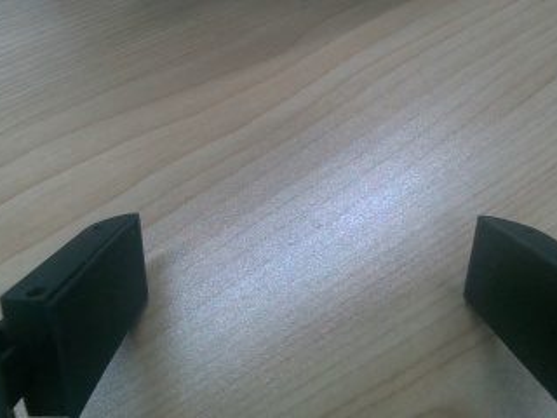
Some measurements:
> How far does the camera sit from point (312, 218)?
12.5 cm
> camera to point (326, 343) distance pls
10.5 cm
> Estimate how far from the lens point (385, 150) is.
13.8 cm
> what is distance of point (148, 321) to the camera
9.6 cm
